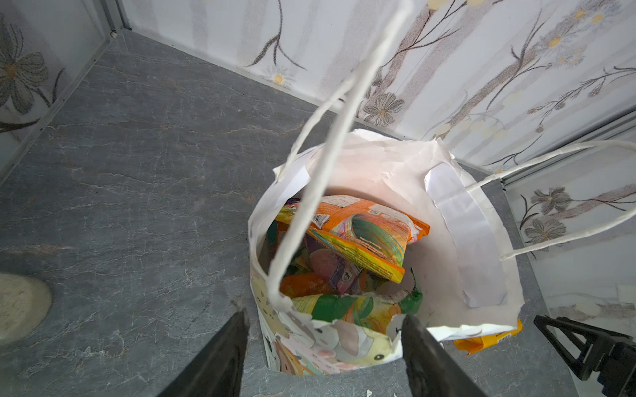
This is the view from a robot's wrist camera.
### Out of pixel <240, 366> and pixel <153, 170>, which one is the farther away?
Pixel <153, 170>.

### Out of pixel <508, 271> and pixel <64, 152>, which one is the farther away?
Pixel <64, 152>.

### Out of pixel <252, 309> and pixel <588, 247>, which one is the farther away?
Pixel <588, 247>.

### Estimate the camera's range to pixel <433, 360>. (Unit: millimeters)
About 68 millimetres.

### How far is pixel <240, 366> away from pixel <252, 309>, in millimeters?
About 262 millimetres.

